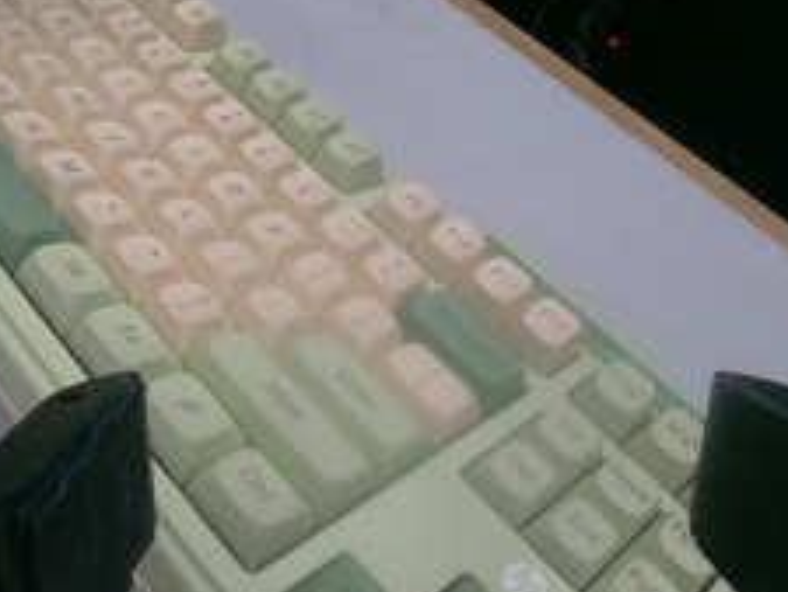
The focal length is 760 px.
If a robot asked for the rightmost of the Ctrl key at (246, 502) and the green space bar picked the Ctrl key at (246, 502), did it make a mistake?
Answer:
No
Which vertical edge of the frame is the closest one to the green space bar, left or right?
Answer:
Left
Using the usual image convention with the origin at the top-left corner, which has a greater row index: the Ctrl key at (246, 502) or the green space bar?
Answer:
The Ctrl key
